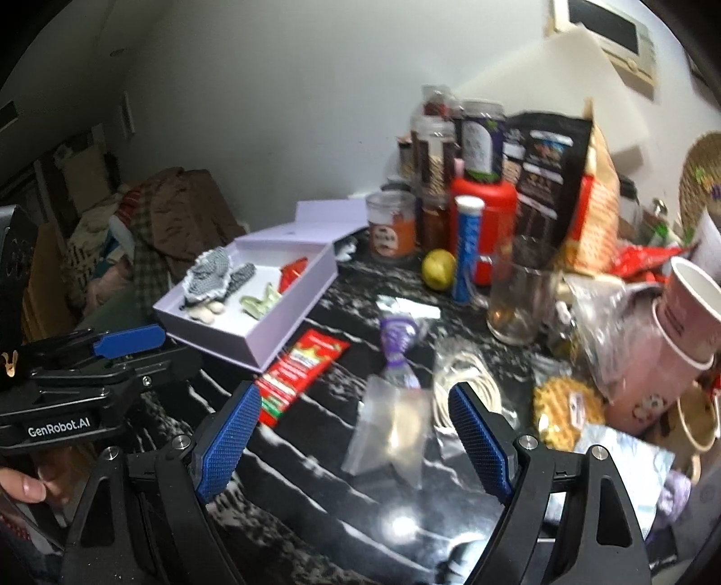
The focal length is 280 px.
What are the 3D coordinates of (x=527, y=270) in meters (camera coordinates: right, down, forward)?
(0.168, -0.036, 0.232)

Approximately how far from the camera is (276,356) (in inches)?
13.17

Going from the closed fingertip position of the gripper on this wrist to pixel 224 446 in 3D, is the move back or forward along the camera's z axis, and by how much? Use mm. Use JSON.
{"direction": "back", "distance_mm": 54}

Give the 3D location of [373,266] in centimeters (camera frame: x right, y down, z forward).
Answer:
(3.1, -7.1, 47.7)

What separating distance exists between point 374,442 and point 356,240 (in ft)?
1.36

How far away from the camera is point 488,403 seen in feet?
0.75

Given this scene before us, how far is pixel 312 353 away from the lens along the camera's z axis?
0.32m

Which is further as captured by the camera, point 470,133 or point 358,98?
point 358,98

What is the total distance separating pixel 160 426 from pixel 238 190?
94.8 cm

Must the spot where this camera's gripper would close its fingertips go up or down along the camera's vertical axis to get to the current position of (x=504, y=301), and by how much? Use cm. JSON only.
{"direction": "up", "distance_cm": 4.4}

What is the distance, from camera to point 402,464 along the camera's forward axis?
0.599 ft

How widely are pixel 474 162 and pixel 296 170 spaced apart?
60.1 centimetres

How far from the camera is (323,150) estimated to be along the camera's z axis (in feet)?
2.18

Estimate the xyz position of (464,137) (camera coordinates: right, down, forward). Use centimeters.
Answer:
(14.6, -22.8, 29.9)

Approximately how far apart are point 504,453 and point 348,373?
245mm

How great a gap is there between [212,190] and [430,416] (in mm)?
1068

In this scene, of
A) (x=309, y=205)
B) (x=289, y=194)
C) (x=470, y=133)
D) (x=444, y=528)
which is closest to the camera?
(x=444, y=528)

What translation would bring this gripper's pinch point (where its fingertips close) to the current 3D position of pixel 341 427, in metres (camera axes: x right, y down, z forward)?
(-0.014, 0.079, 0.121)

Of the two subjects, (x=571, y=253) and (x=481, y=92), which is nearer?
(x=571, y=253)

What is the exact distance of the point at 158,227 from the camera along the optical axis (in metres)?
0.73

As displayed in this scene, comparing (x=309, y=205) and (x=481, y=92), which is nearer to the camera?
(x=481, y=92)

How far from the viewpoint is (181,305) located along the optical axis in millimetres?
407

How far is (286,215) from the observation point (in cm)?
89.2

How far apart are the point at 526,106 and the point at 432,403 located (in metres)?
0.53

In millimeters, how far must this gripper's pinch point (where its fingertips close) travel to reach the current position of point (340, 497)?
140

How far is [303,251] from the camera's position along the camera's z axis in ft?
1.52

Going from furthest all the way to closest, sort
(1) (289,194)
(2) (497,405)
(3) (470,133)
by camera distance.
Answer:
(1) (289,194), (3) (470,133), (2) (497,405)
